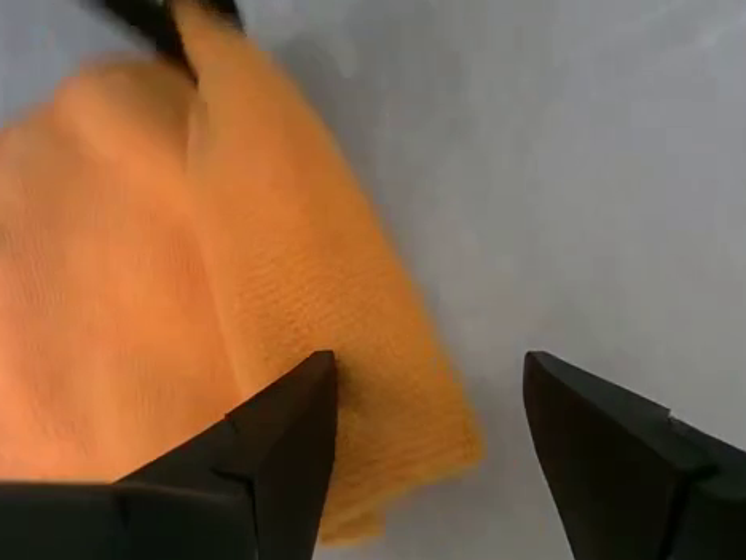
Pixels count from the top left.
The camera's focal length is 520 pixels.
**Question:** Could you estimate how far the towel seen at (115,287) is from the fingertips of the gripper? Round it. Tell me briefly.
**Answer:** Close to 10cm.

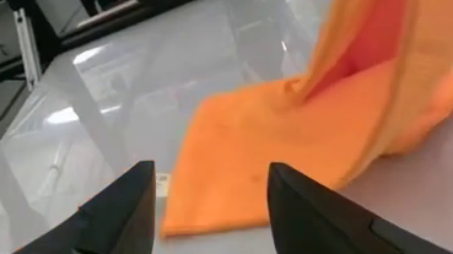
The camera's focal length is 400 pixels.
**Question:** Could you estimate how far the towel seen at (206,209) is from the fingertips of the gripper? Round it. Tell me briefly.
**Answer:** Close to 18cm.

